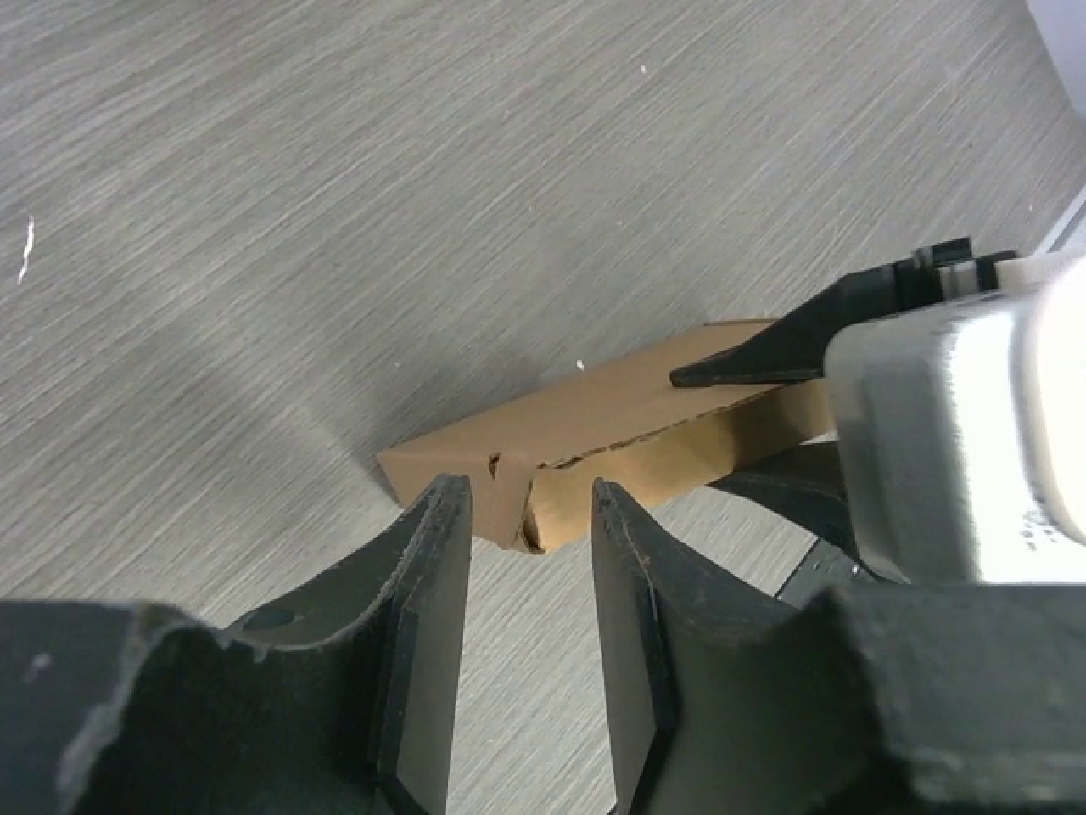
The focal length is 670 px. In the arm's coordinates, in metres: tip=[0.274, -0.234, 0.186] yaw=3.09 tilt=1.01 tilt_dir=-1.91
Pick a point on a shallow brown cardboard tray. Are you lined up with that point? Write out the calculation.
Shallow brown cardboard tray: at (616, 423)
Going straight down, the gripper lands at: (386, 477)
Gap right in the image ~ 0.053 m
Gap up in the image ~ 0.020 m
Image right, in the arm's axes = (cos(yaw), sin(yaw)) = (cos(3.09), sin(3.09)) = (-0.999, 0.052)
Image up, in the arm's axes = (-sin(yaw), cos(yaw)) = (-0.052, -0.999)
Move = gap right * image right + gap up * image up = 0.053 * (-0.999, 0.052) + 0.020 * (-0.052, -0.999) = (-0.054, -0.017) m
Target = tip + move = (0.274, -0.234) + (-0.054, -0.017) = (0.220, -0.251) m
Distance to move = sqrt((-0.054)**2 + (-0.017)**2) = 0.057 m
Lined up (within 0.02 m)? 0.057 >= 0.02, so no
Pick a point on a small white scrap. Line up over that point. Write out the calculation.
Small white scrap: at (27, 247)
Going straight down, the gripper lands at: (386, 477)
Gap right in the image ~ -0.135 m
Gap up in the image ~ 0.089 m
Image right, in the arm's axes = (cos(yaw), sin(yaw)) = (cos(3.09), sin(3.09)) = (-0.999, 0.052)
Image up, in the arm's axes = (-sin(yaw), cos(yaw)) = (-0.052, -0.999)
Move = gap right * image right + gap up * image up = -0.135 * (-0.999, 0.052) + 0.089 * (-0.052, -0.999) = (0.130, -0.096) m
Target = tip + move = (0.274, -0.234) + (0.130, -0.096) = (0.404, -0.330) m
Distance to move = sqrt(0.130**2 + (-0.096)**2) = 0.162 m
Lined up before moving (within 0.02 m)? 0.162 >= 0.02, so no
